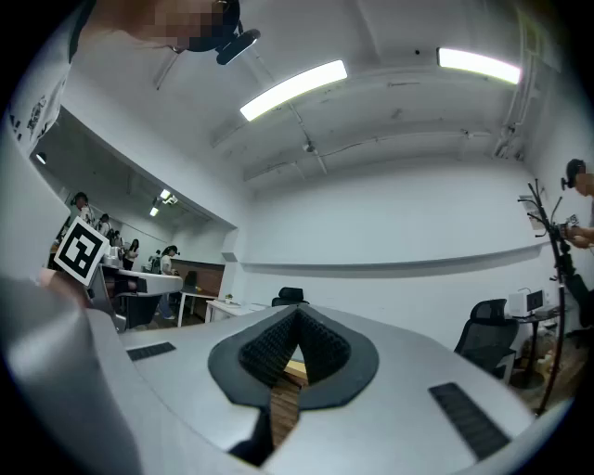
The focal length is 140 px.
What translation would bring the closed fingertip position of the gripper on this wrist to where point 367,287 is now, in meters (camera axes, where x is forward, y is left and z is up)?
(1.455, -0.853, -0.559)

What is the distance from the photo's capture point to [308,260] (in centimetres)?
191.1

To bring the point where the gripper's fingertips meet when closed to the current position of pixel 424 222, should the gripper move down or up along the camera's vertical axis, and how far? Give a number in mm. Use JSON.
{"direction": "up", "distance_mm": 234}

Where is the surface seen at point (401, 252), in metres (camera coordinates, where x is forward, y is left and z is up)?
(1.386, -1.181, -0.180)

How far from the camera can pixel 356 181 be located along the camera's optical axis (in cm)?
203.9

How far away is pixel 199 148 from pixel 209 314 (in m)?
2.838

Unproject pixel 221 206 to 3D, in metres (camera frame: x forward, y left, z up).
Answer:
(2.422, 1.434, 0.577)

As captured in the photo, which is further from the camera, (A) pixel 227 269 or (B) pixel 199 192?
(A) pixel 227 269

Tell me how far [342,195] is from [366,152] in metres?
0.818

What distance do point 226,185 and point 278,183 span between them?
1069 millimetres

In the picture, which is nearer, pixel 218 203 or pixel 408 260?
pixel 408 260

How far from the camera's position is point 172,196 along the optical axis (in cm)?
313.6

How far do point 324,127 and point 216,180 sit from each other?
2.116 metres

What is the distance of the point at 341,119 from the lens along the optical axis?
1677 mm

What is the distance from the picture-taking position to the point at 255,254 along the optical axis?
2432 millimetres

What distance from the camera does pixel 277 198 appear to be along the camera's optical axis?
2.738 metres

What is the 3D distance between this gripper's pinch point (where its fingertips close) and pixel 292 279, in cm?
205.4

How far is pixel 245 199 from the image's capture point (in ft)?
9.580

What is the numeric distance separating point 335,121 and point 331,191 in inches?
43.60

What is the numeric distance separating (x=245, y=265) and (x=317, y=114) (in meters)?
2.870

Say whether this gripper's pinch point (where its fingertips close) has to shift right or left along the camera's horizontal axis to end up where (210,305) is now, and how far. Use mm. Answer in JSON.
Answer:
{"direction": "left", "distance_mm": 1299}

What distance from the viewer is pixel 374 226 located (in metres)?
1.654

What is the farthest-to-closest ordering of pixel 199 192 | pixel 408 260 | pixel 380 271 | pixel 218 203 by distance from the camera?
pixel 218 203 > pixel 199 192 > pixel 380 271 > pixel 408 260

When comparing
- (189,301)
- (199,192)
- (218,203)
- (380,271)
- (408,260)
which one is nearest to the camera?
(408,260)

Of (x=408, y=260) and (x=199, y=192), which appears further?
(x=199, y=192)

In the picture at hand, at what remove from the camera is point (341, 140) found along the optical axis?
6.299ft

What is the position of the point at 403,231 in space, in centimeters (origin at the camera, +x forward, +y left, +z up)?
(145.6, -126.6, 6.7)
